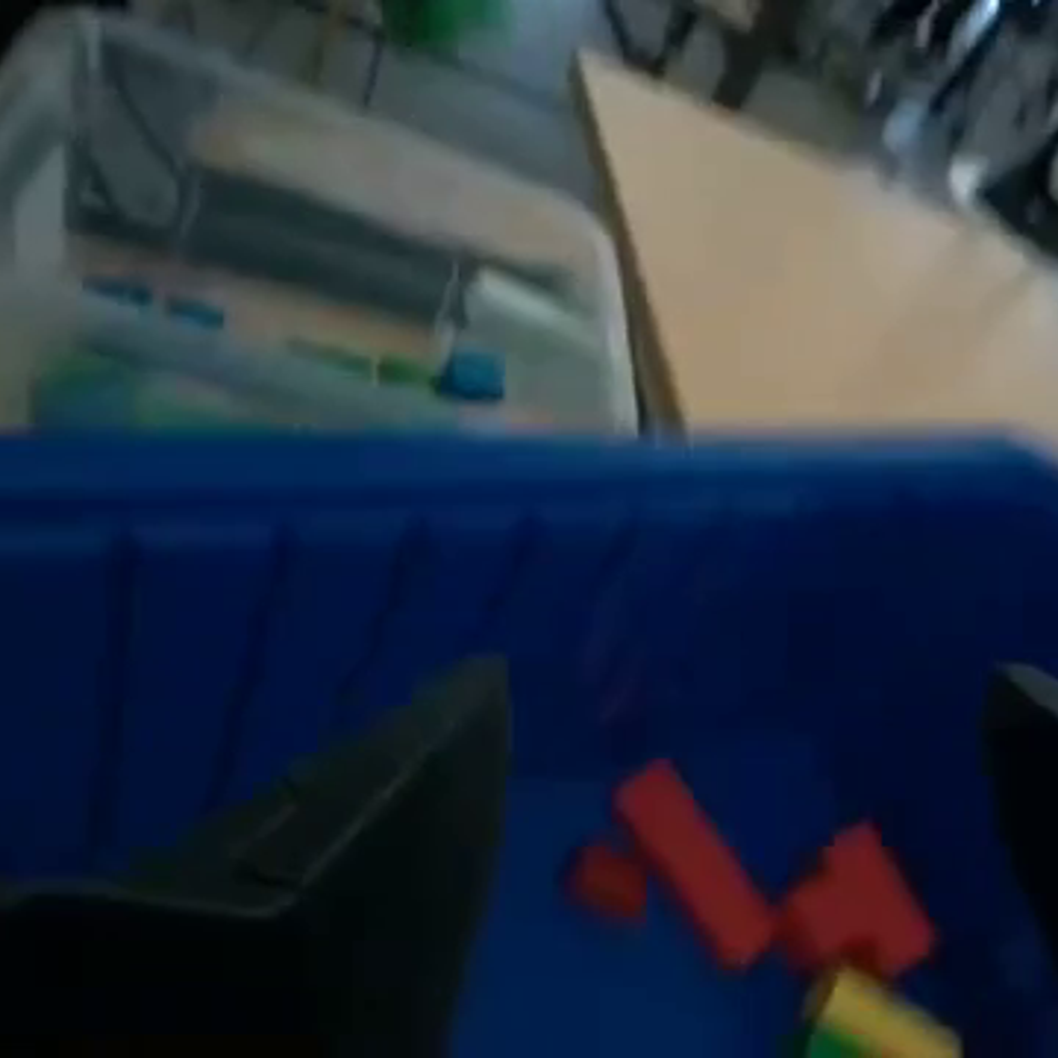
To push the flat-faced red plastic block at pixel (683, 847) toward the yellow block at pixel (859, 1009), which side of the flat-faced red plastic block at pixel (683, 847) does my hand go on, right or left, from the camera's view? left
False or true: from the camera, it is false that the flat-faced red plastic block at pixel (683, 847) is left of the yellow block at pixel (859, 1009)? false
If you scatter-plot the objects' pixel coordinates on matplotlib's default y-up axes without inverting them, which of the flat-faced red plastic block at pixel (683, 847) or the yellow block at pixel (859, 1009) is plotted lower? the flat-faced red plastic block
